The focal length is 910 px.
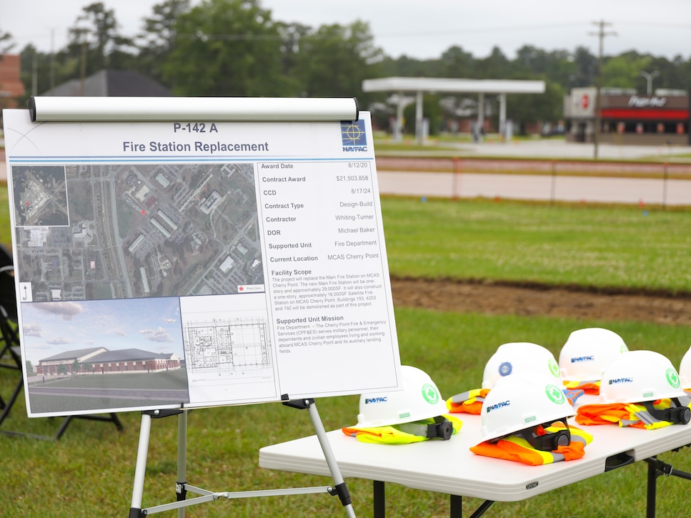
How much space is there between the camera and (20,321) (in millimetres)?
3114

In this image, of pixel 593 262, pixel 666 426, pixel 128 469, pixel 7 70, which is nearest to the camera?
pixel 666 426

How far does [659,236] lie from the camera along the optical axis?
17938 mm

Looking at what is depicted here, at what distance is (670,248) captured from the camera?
16.0m

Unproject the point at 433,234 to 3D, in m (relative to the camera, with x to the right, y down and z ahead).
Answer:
(1.79, -0.50, 18.62)

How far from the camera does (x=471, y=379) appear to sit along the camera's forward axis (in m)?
7.72

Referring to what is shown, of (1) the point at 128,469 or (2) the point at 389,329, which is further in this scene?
(1) the point at 128,469

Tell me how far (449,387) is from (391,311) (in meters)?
3.94

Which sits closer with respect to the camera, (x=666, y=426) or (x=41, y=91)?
(x=666, y=426)

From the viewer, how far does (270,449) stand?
12.1 feet

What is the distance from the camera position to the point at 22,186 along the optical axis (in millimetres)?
3209

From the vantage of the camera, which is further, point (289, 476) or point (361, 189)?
point (289, 476)

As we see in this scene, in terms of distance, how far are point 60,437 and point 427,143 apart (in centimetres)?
6272

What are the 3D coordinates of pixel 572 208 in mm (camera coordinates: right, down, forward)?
(6070, -1360, 24469)

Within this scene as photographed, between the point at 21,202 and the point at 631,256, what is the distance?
1325cm

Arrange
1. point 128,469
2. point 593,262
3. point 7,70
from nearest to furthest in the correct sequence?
point 128,469 < point 593,262 < point 7,70

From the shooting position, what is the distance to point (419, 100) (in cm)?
7397

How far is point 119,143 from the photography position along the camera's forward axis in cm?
338

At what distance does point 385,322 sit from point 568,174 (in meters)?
30.9

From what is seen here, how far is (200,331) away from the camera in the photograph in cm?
337

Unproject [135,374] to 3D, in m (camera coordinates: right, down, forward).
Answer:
(-0.76, 0.42, 3.29)

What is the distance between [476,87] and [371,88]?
892cm

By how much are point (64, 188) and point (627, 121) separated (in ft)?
258
